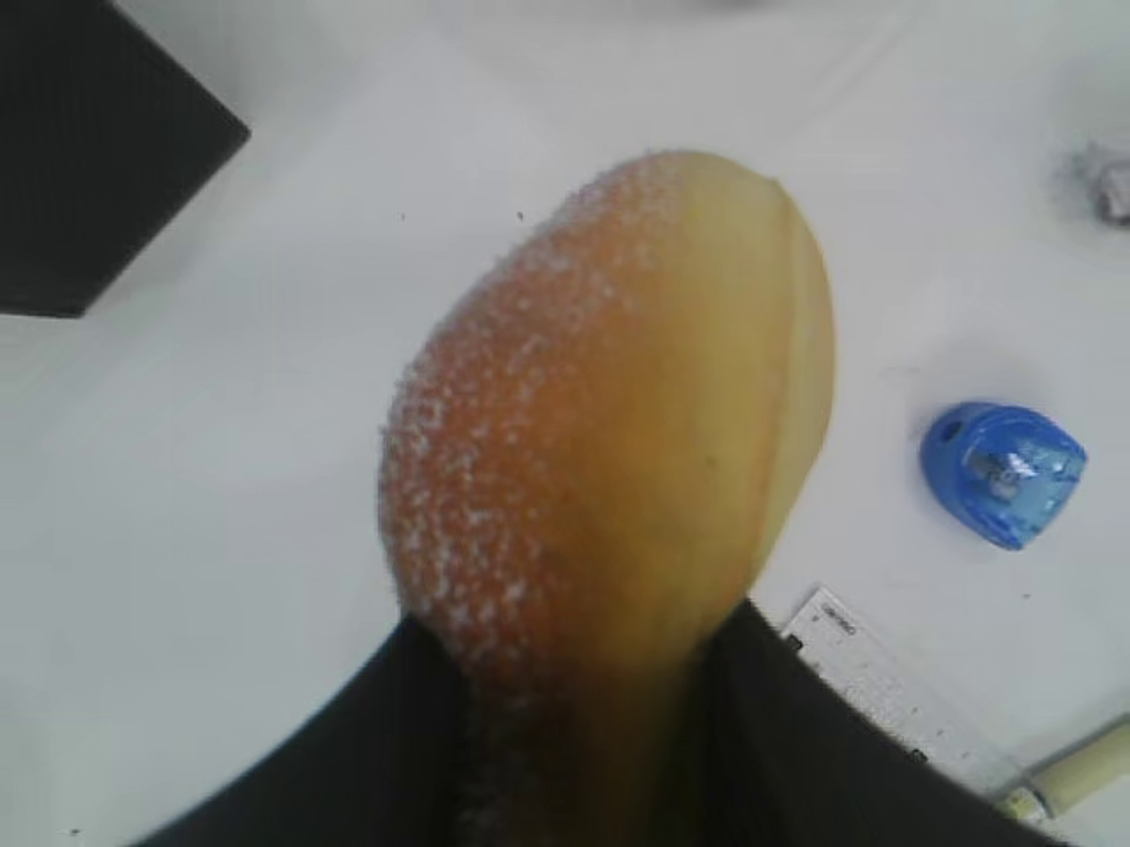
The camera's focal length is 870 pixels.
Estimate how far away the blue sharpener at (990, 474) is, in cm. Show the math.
True size ~ 3.7 cm
Edges: (957, 519), (1037, 411)
Size in the image = sqrt((1037 - 957)**2 + (519 - 411)**2) = 134 px
Depth = focal length * true size / size in the image = 870 * 3.7 / 134 = 24.0 cm
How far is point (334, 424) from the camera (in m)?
0.245
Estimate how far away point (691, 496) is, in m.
0.090
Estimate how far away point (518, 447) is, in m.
0.087
